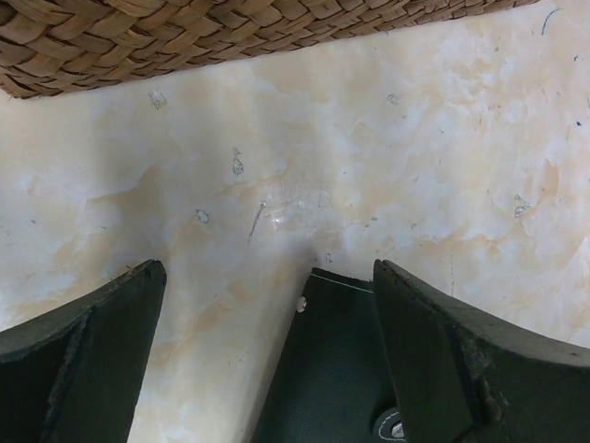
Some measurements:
What's the horizontal offset of the wicker tray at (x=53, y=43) from the tool tip in this view?
a: right: 4.6 centimetres
b: left: 4.6 centimetres
-> b: left: 4.6 centimetres
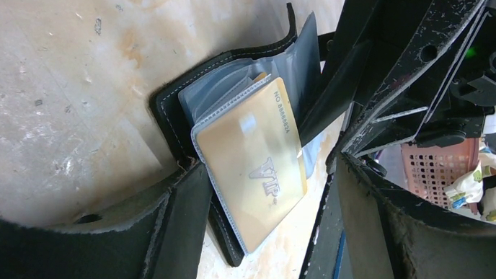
What's the horizontal offset of the gold credit card at (x=249, y=147) from the tool tip in this view, in centimetres?
-> left: 1.1 centimetres
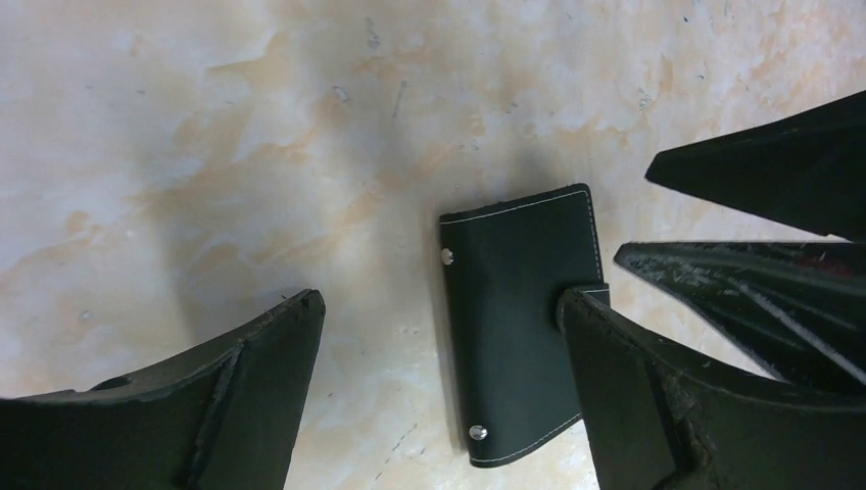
What's the horizontal offset of the card holder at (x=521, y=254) from the tool tip in this view?
a: right: 3.3 centimetres
b: left: 3.3 centimetres
-> a: right: 3.3 centimetres
